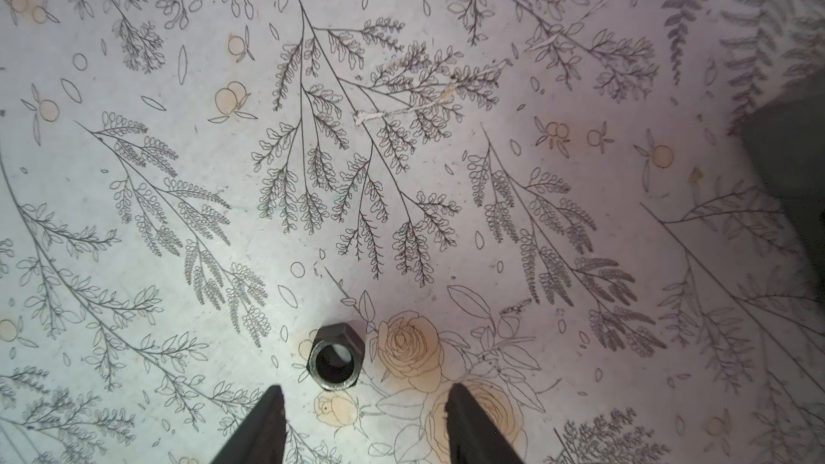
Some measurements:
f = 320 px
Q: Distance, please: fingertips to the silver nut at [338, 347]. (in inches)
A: Estimated at 1.4 in.
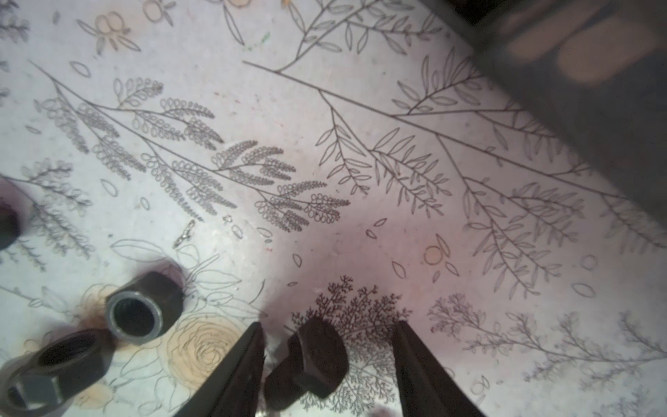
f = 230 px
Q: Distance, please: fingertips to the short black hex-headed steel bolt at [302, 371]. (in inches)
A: Estimated at 0.6 in.
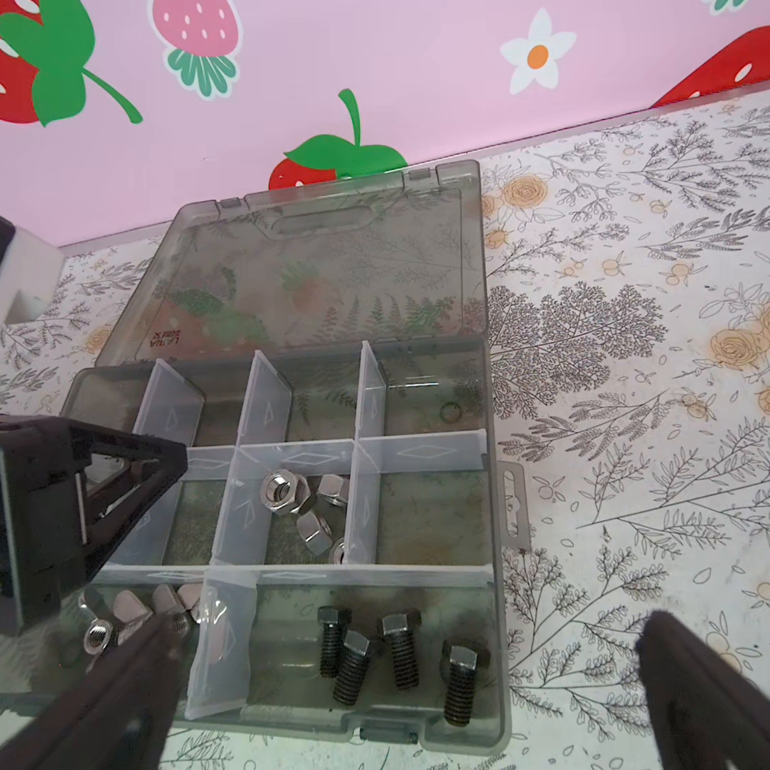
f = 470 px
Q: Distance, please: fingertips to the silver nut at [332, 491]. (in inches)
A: Estimated at 7.7 in.
